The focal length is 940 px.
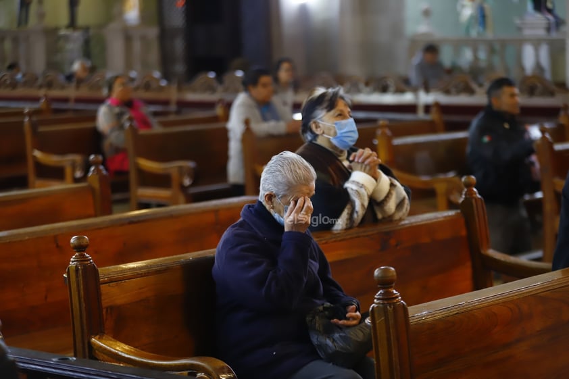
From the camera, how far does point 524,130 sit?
18.7 ft

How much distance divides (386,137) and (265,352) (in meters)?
3.20

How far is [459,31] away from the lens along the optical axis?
603 inches

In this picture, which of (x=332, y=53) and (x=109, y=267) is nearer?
(x=109, y=267)

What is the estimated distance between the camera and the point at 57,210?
4215 millimetres

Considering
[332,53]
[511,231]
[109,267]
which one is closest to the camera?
[109,267]

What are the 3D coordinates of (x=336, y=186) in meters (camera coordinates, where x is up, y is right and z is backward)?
(0.01, 0.19, -3.36)

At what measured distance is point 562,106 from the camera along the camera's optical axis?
23.7ft

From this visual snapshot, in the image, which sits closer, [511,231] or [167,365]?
[167,365]

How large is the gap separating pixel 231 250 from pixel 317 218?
31.8 inches

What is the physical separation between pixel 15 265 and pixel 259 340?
3.64ft

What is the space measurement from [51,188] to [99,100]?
779cm

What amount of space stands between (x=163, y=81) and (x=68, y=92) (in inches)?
57.3

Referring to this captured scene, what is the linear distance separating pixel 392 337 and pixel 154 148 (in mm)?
4723

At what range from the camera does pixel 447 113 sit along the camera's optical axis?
908 cm

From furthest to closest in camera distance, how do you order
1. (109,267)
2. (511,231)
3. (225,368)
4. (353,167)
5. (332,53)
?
(332,53) → (511,231) → (353,167) → (109,267) → (225,368)

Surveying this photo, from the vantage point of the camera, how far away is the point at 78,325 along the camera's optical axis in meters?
2.58

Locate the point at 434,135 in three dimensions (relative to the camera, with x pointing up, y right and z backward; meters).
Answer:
(0.36, 1.01, -6.34)

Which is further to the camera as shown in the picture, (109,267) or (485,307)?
(109,267)

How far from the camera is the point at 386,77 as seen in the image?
9.75 meters

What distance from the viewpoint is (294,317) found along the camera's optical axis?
2.59m

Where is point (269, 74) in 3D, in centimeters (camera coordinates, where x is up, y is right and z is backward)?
(77, -10, -628)

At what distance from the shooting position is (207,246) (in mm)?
3809
